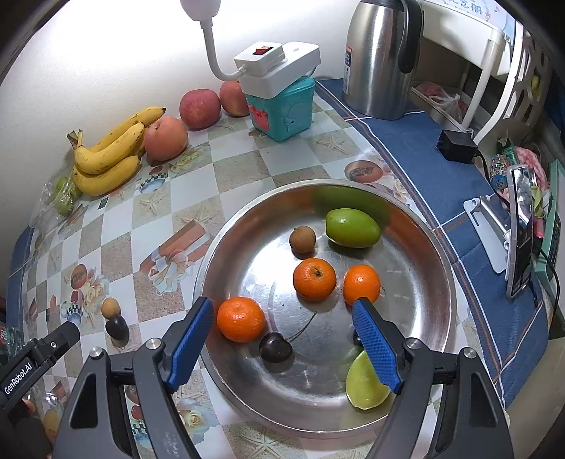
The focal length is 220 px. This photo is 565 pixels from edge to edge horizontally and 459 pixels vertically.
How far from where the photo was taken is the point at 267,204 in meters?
0.209

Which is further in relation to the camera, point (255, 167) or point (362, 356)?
point (255, 167)

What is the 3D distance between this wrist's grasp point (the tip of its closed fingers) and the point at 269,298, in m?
0.073

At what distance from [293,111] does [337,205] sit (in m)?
0.147

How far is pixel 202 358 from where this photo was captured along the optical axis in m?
0.149

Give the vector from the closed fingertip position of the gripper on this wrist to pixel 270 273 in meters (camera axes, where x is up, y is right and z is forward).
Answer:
(0.007, -0.012, 0.081)

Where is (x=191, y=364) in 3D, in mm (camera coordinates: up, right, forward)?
(-51, -38, 75)

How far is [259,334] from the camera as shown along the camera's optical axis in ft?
0.554

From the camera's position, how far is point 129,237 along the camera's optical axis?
241mm

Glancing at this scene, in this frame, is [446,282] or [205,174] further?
[205,174]

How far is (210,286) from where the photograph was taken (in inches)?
7.17

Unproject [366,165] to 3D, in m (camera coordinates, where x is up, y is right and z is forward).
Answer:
(0.103, 0.113, 0.259)

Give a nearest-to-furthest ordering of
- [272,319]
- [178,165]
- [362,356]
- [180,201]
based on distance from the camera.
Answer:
1. [362,356]
2. [272,319]
3. [180,201]
4. [178,165]

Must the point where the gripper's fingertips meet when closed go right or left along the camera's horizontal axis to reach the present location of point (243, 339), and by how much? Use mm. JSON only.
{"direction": "left", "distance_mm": 32}

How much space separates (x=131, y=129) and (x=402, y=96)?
463 mm

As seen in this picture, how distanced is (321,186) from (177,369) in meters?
0.196

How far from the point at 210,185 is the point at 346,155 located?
0.185m

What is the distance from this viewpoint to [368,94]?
0.284 meters

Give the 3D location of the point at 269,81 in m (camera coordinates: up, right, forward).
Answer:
(0.173, -0.012, 0.186)

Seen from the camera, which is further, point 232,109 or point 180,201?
point 232,109

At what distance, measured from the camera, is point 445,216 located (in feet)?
0.721

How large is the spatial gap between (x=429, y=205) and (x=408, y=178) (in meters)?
0.047

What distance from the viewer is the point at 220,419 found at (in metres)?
0.150

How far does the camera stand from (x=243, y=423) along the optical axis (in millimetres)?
148

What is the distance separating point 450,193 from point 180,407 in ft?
1.394

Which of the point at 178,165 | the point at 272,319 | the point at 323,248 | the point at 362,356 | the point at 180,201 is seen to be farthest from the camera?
the point at 178,165

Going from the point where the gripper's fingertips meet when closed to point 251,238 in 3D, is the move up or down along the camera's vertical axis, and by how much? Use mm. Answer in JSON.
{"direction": "up", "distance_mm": 41}
